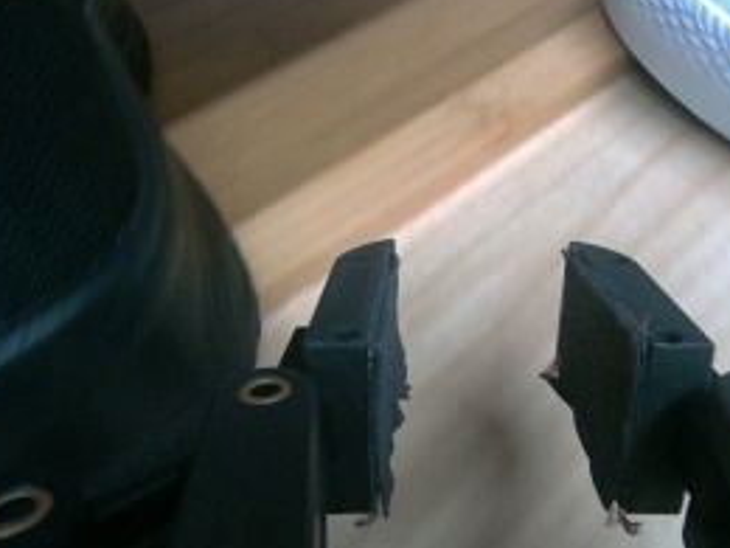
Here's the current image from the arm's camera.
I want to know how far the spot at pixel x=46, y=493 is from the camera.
~6.1 cm

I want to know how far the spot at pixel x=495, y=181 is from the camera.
~16.2 cm

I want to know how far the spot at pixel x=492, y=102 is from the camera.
~16.9 cm

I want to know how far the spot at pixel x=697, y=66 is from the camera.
~14.7 cm

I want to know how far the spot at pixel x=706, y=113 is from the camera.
~15.2 cm

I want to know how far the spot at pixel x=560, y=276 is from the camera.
~14.0 cm

